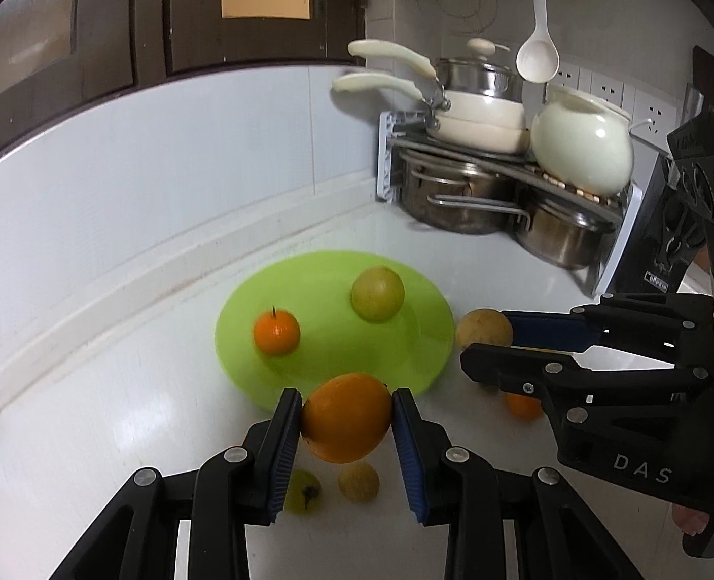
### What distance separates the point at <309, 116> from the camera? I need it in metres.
It's about 0.389 metres away.

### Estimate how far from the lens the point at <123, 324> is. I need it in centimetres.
Around 29.2 centimetres.

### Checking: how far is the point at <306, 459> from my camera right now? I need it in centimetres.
Around 19.1 centimetres.

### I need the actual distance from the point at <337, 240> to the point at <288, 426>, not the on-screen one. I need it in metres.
Close to 0.363 metres.

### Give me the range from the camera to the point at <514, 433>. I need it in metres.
The point at <514, 433> sits about 0.204 metres away.

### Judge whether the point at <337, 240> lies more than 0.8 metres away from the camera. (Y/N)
N.

